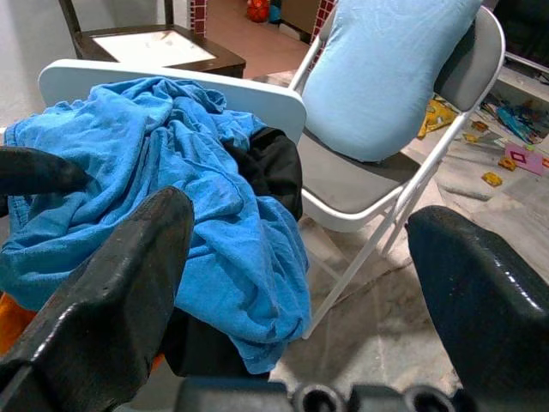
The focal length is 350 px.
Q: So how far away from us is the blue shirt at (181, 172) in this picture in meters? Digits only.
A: 0.28
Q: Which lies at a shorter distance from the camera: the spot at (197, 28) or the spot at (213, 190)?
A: spot at (213, 190)
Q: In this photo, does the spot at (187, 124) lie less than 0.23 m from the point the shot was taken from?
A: No.
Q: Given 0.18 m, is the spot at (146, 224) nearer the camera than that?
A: Yes.
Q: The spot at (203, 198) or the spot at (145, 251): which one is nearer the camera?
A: spot at (145, 251)
